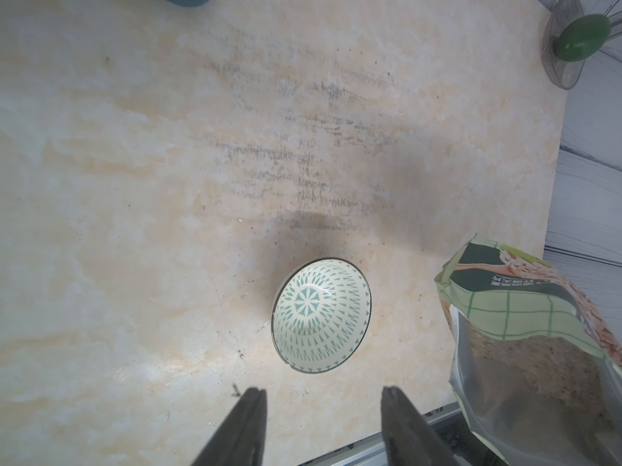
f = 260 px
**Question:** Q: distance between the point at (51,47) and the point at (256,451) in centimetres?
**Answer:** 29.1

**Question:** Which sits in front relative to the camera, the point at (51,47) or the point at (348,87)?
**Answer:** point at (51,47)

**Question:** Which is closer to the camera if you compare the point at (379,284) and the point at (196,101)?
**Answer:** point at (196,101)

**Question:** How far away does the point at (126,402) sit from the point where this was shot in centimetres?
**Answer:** 24.4

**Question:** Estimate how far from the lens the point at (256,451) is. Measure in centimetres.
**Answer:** 7.7

